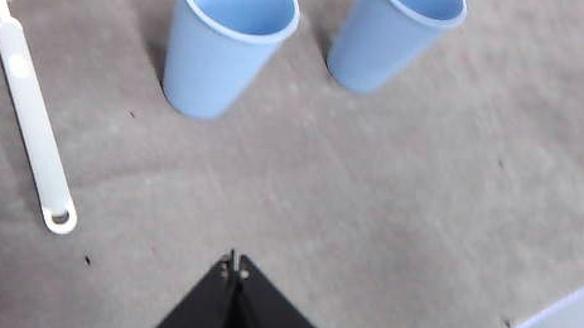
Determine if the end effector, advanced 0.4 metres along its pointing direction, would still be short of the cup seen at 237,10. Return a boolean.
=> false
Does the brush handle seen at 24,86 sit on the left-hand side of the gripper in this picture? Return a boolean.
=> true
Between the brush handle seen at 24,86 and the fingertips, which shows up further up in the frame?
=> the brush handle seen at 24,86
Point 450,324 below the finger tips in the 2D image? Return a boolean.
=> true
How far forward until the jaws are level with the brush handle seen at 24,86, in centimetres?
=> 26.5
